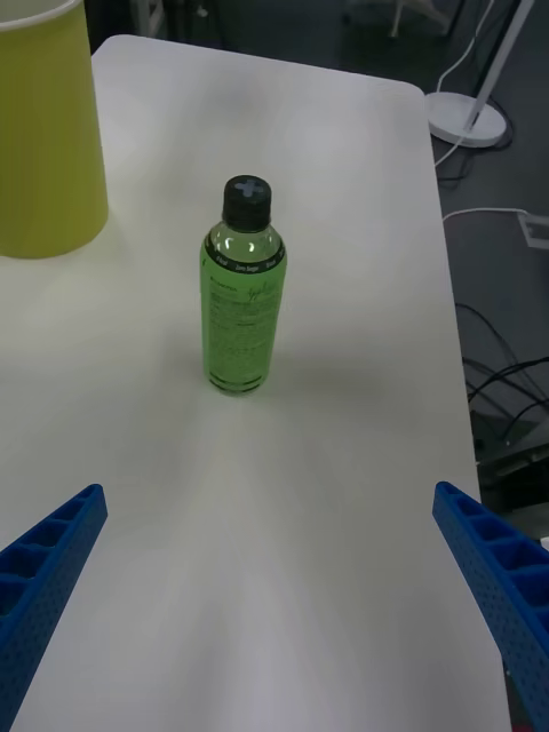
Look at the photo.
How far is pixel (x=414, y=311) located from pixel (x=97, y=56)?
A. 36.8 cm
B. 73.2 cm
B. 73.2 cm
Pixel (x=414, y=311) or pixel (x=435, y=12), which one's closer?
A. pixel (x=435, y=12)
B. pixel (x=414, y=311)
B. pixel (x=414, y=311)
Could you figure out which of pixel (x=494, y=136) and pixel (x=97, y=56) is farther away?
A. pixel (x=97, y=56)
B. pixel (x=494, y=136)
B. pixel (x=494, y=136)
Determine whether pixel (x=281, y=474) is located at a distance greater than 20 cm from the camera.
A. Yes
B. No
A. Yes
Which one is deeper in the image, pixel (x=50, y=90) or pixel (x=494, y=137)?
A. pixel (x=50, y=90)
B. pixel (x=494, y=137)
B. pixel (x=494, y=137)
